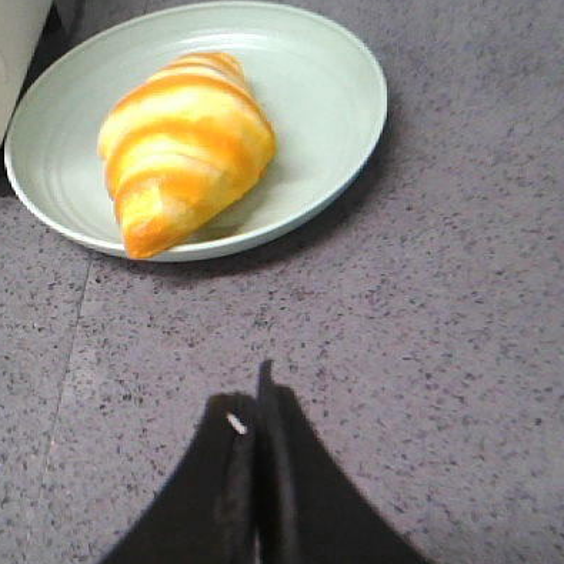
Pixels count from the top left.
To hold on to the bread at (189,140) for as long as possible while panning, which way should the camera go, right or left?
Answer: left
Would a gripper entering from the left border of the photo reach the bread at (189,140) sooner than one entering from the right border?
Answer: yes
